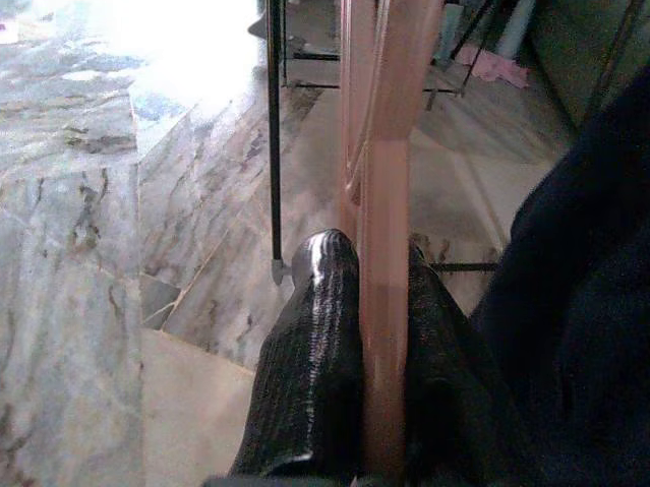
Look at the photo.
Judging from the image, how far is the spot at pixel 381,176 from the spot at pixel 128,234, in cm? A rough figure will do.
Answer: Around 95 centimeters
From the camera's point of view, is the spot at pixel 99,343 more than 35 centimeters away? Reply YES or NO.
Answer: YES
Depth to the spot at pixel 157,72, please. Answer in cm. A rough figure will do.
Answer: Around 122 centimeters
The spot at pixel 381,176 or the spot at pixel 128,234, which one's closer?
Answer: The spot at pixel 381,176
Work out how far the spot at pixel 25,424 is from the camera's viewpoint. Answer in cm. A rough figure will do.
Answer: Around 69 centimeters
